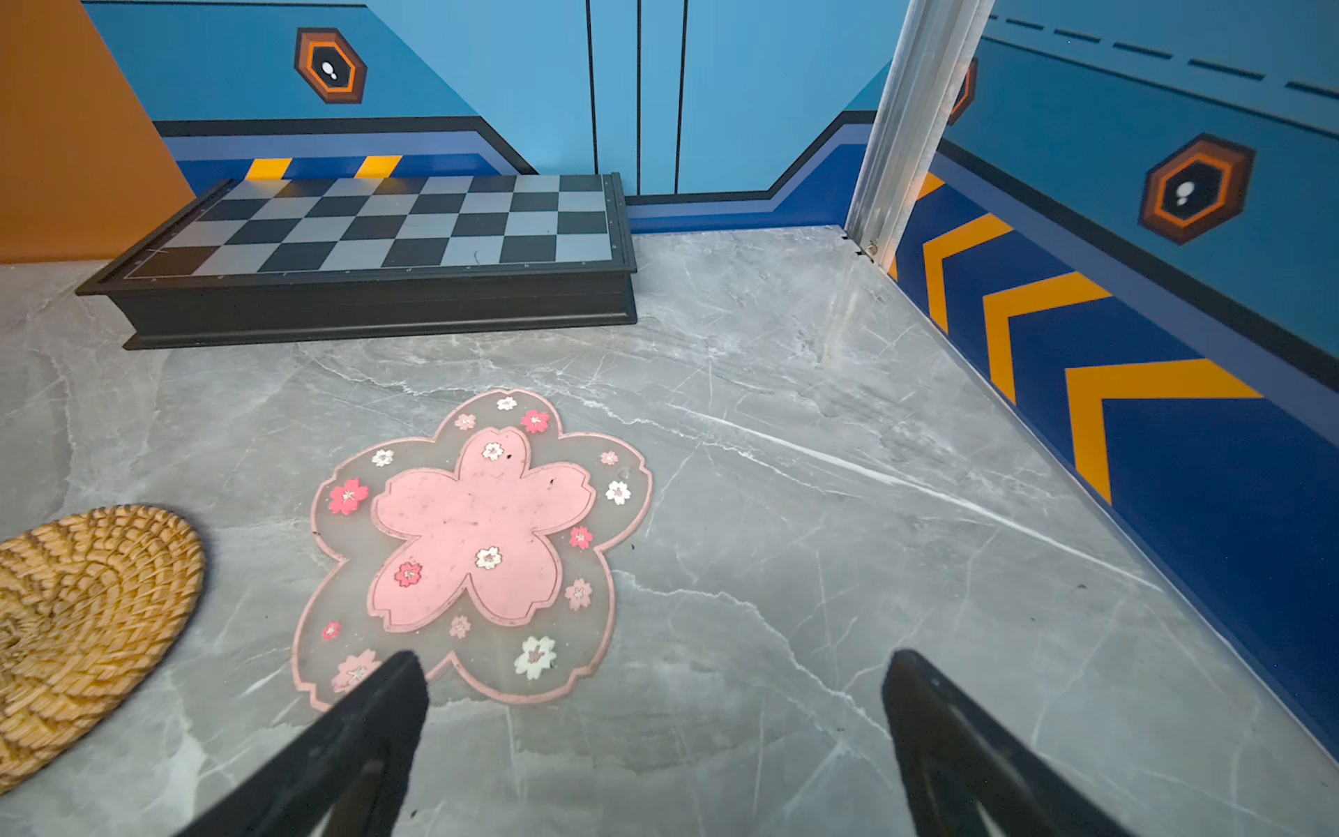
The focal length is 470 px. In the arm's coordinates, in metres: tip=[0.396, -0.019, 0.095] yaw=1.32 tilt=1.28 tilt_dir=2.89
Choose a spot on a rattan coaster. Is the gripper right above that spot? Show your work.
Rattan coaster: at (104, 573)
Where the gripper would land: (651, 778)
Gap right in the image ≈ -0.220 m
Gap up in the image ≈ 0.056 m
Image right, in the arm's axes = (cos(yaw), sin(yaw)) = (cos(1.32), sin(1.32)) = (0.248, 0.969)
Image up, in the arm's axes = (-sin(yaw), cos(yaw)) = (-0.969, 0.248)
Move = gap right * image right + gap up * image up = -0.220 * (0.248, 0.969) + 0.056 * (-0.969, 0.248) = (-0.109, -0.199) m
New position = tip + move = (0.396, -0.019) + (-0.109, -0.199) = (0.287, -0.218) m
Distance to move = sqrt((-0.109)^2 + (-0.199)^2) = 0.227 m
Lined up (within 0.02 m)? 0.227 >= 0.02, so no
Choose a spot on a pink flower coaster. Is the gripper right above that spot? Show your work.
Pink flower coaster: at (467, 524)
Where the gripper would land: (651, 778)
Gap right in the image ≈ -0.085 m
Gap up in the image ≈ 0.086 m
Image right, in the arm's axes = (cos(yaw), sin(yaw)) = (cos(1.32), sin(1.32)) = (0.248, 0.969)
Image up, in the arm's axes = (-sin(yaw), cos(yaw)) = (-0.969, 0.248)
Move = gap right * image right + gap up * image up = -0.085 * (0.248, 0.969) + 0.086 * (-0.969, 0.248) = (-0.104, -0.061) m
New position = tip + move = (0.396, -0.019) + (-0.104, -0.061) = (0.292, -0.080) m
Distance to move = sqrt((-0.104)^2 + (-0.061)^2) = 0.121 m
Lined up (within 0.02 m)? 0.121 >= 0.02, so no
